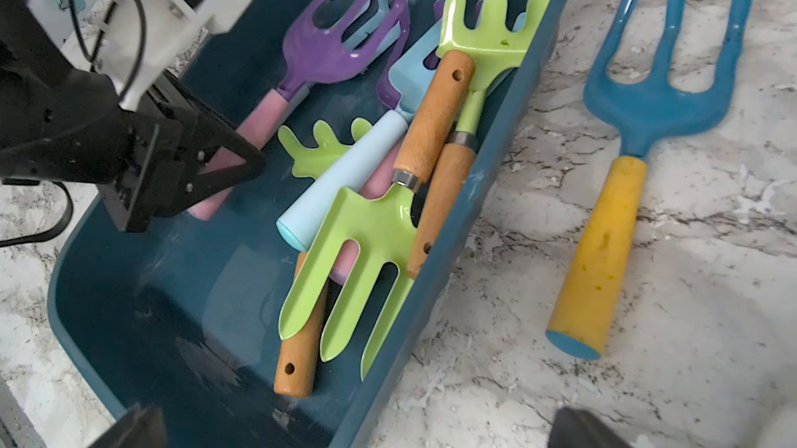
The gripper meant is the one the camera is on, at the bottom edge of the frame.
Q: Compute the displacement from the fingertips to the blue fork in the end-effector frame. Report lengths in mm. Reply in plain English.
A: It needs 175 mm right, 20 mm up and 181 mm forward.
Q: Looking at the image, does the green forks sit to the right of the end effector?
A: yes
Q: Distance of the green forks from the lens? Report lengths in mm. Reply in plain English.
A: It's roughly 260 mm from the lens.
